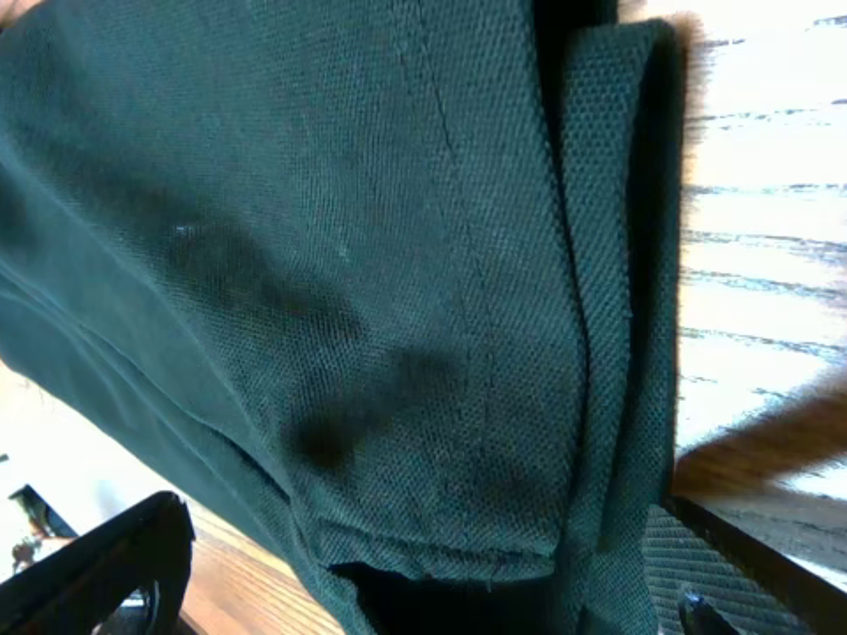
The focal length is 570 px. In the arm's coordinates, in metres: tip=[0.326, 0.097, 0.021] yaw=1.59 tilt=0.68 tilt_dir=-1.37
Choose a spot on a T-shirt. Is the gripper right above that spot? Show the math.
T-shirt: pixel (290, 219)
Spot straight below the gripper: (416, 523)
Gap right in the image: about -0.048 m
Gap up in the image: about 0.036 m
Image right, in the arm's axes = (cos(yaw), sin(yaw)) = (cos(1.59), sin(1.59)) = (-0.019, 1.000)
Image up, in the arm's axes = (-sin(yaw), cos(yaw)) = (-1.000, -0.019)
Move = gap right * image right + gap up * image up = -0.048 * (-0.019, 1.000) + 0.036 * (-1.000, -0.019) = (-0.035, -0.049) m
New position = tip + move = (0.326, 0.097) + (-0.035, -0.049) = (0.291, 0.048) m
Distance to move = sqrt((-0.035)^2 + (-0.049)^2) = 0.060 m
Lined up (within 0.02 m)? 0.060 >= 0.02, so no
